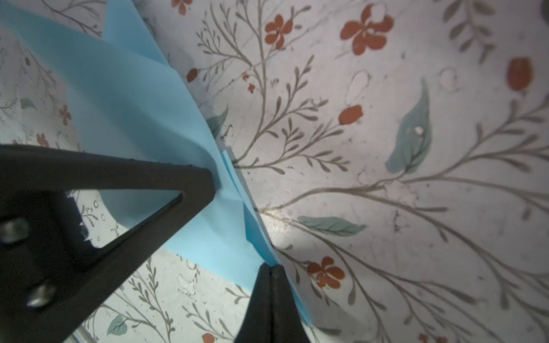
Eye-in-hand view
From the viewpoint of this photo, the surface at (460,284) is 71 mm away.
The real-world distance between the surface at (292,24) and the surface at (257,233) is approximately 92 mm.
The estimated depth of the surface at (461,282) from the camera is 71 mm.
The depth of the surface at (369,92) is 74 mm.
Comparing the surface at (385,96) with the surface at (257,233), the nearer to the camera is the surface at (385,96).
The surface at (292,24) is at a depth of 81 mm.
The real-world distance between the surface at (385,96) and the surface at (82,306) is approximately 130 mm.
